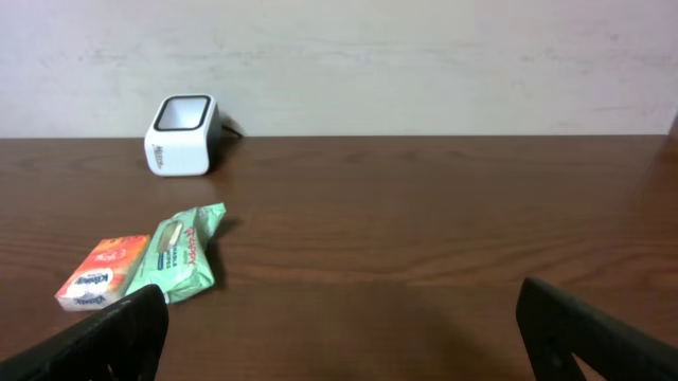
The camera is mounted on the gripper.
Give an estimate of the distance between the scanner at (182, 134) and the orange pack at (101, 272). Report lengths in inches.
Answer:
approximately 8.9 in
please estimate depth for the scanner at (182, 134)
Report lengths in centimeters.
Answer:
approximately 46.6 cm
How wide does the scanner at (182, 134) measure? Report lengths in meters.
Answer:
approximately 0.106 m
